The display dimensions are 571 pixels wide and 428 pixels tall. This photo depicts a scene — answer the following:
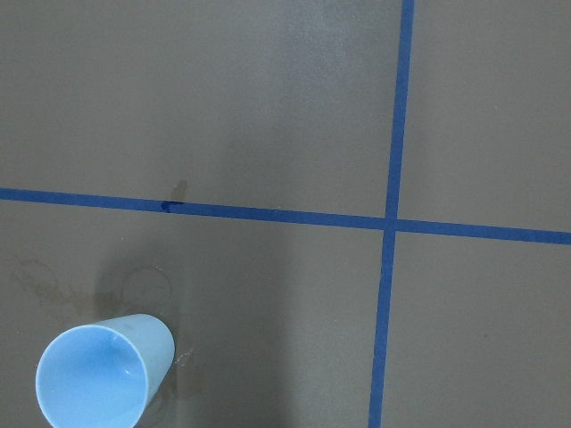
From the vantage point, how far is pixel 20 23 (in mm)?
363

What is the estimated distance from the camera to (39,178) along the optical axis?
358 mm

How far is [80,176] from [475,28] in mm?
356

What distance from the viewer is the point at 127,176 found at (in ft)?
1.161

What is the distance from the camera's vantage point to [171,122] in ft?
1.156

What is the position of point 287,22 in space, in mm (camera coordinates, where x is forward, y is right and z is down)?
(348, 2, -161)

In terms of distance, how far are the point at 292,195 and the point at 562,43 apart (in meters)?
0.254

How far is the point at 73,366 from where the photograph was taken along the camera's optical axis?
30.1 cm

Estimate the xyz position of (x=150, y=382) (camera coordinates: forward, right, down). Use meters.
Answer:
(0.276, -0.091, 0.114)

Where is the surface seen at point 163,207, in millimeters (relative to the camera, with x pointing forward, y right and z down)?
(351, -104, -4)

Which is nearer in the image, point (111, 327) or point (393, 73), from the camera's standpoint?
point (111, 327)

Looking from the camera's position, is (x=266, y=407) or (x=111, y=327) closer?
(x=111, y=327)

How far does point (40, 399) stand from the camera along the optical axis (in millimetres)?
268

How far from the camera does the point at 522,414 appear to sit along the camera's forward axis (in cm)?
33.0

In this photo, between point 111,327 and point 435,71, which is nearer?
point 111,327

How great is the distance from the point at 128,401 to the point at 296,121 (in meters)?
0.256

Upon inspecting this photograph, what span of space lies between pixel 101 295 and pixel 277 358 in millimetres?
160

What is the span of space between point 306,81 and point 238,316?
8.11 inches

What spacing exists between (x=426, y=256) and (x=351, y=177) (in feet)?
0.290

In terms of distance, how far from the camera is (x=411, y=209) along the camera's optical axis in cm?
33.9

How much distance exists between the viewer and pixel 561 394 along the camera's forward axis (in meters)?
0.329
